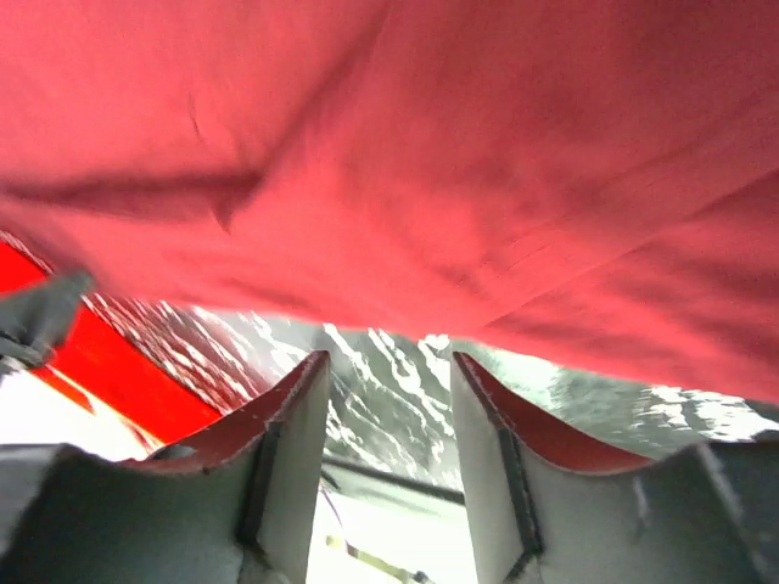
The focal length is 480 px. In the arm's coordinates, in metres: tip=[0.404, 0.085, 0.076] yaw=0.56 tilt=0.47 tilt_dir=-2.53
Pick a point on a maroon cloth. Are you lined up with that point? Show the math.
Maroon cloth: pixel (542, 179)
Going straight down, the gripper lands at: (445, 262)
Error right in the image ≈ 0.025 m
Error up in the image ≈ 0.041 m
Image right, in the arm's axes = (cos(yaw), sin(yaw)) = (cos(0.56), sin(0.56)) = (0.847, 0.531)
Image up, in the arm's axes = (-sin(yaw), cos(yaw)) = (-0.531, 0.847)
Move = error right × image right + error up × image up = 0.025 × (0.847, 0.531) + 0.041 × (-0.531, 0.847) = (-0.001, 0.048) m
Target = tip + move = (0.404, 0.085) + (-0.001, 0.048) = (0.403, 0.133) m
Length of the move = √((-0.001)² + 0.048²) = 0.048 m
Lined up (within 0.02 m)? 0.048 ≥ 0.02, so no
